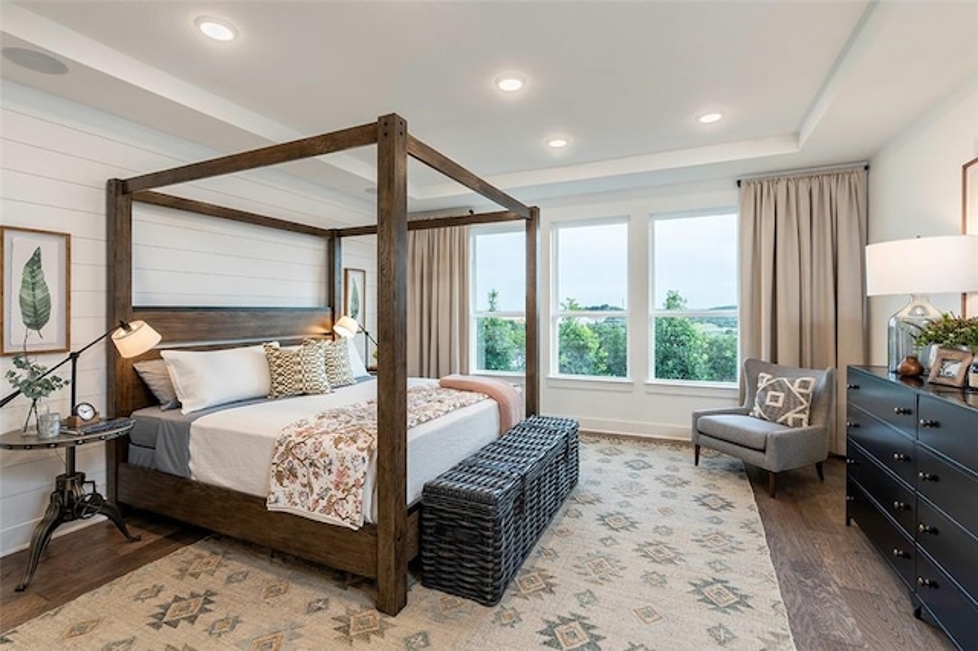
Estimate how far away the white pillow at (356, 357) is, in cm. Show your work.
Edges: (351, 340), (361, 377)
True size ≈ 35.9 cm
Apparent size = sqrt((361 - 351)^2 + (377 - 340)^2) = 38 px
Focal length ≈ 470 px
Depth = focal length * true size / apparent size = 470 * 35.9 / 38 = 444.0 cm
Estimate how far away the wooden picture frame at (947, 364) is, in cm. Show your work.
Edges: (930, 363), (968, 371)
True size ≈ 17.3 cm
Apparent size = sqrt((968 - 930)^2 + (371 - 363)^2) = 39 px
Depth = focal length * true size / apparent size = 470 * 17.3 / 39 = 208.5 cm
